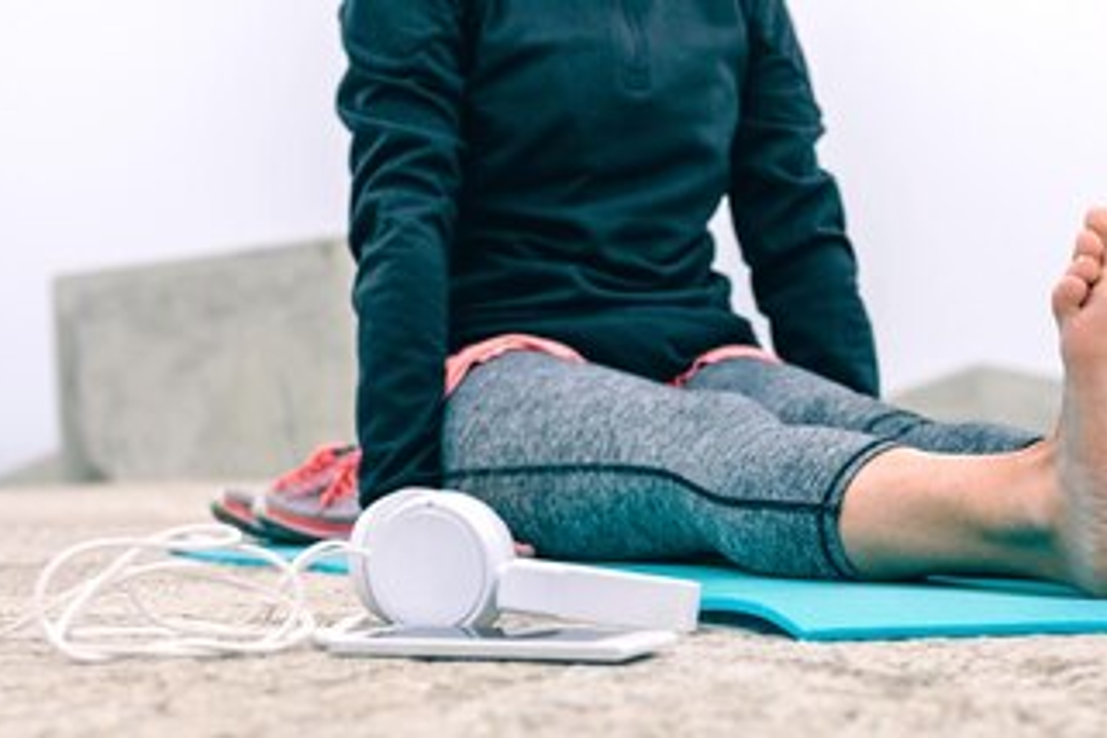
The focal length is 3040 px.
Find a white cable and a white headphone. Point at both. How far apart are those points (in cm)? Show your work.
White cable: at (167, 629), depth ~ 147.2 cm
White headphone: at (491, 574), depth ~ 145.0 cm
Gap across the image ~ 16.1 cm
Depth gap = 147.2 - 145.0 = 2.2 cm
Straight-line distance = sqrt(gap across the image**2 + depth gap**2) = sqrt(16.1**2 + 2.2**2) = 16.2 cm
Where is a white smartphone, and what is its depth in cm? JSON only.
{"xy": [501, 643], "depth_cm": 139.9}
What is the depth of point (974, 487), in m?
1.569
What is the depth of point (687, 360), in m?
2.043
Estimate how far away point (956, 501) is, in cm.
157.8
